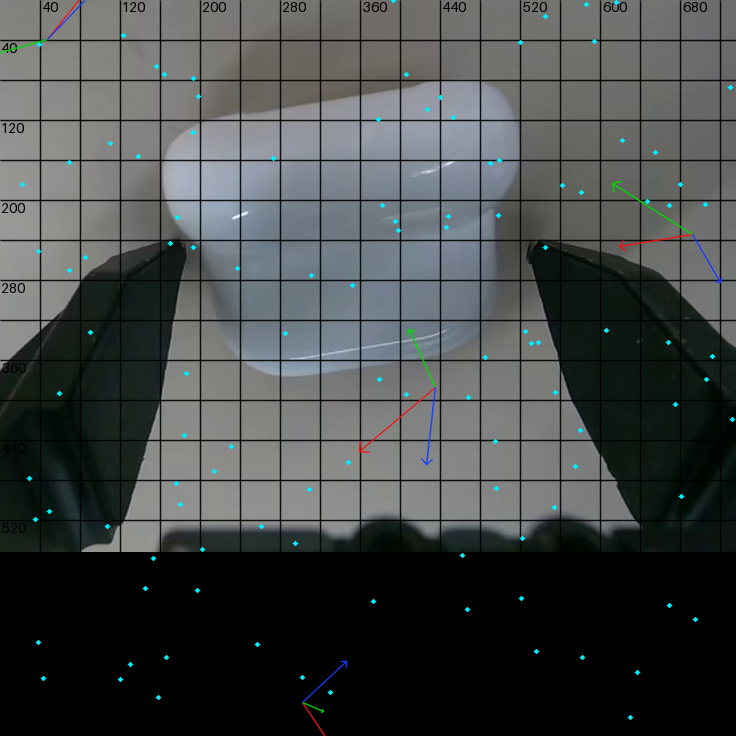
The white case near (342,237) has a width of 5 centimetres.
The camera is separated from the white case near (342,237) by 8 centimetres.
